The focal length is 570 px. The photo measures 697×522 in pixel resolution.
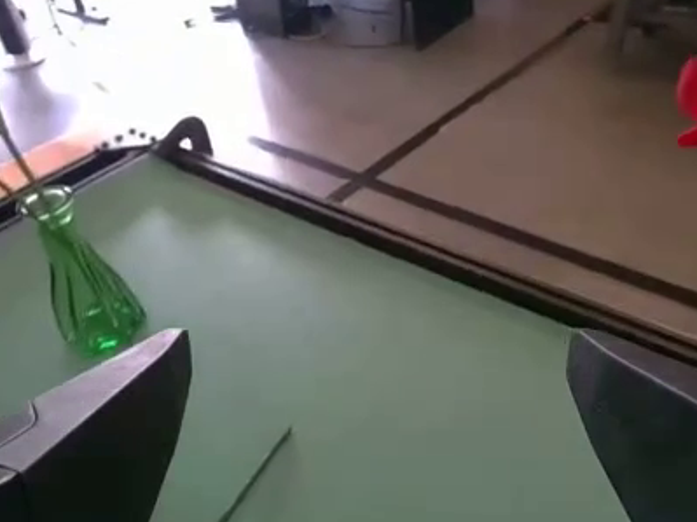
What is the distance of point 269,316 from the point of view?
1.516 feet

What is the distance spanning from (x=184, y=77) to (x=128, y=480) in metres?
3.317

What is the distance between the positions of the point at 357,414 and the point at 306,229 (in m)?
0.218

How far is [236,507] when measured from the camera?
34.0 cm

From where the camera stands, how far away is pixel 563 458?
13.77 inches

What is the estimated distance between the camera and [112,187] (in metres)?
0.633

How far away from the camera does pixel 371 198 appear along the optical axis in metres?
2.053

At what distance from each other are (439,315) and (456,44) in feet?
9.821

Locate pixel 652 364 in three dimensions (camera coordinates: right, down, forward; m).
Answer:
(0.048, 0.016, 0.089)

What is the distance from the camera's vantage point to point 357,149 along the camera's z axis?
233.5cm

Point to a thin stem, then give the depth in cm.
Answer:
(231, 503), 34.2 cm

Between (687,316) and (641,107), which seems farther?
(641,107)

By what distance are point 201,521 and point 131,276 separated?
0.253 meters

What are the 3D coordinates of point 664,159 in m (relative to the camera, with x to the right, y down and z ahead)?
(1.163, -0.373, 2.089)

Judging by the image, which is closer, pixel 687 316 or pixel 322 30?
pixel 687 316

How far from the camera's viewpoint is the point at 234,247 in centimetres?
53.5

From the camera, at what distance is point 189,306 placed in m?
0.478

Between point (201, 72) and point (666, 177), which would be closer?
point (666, 177)
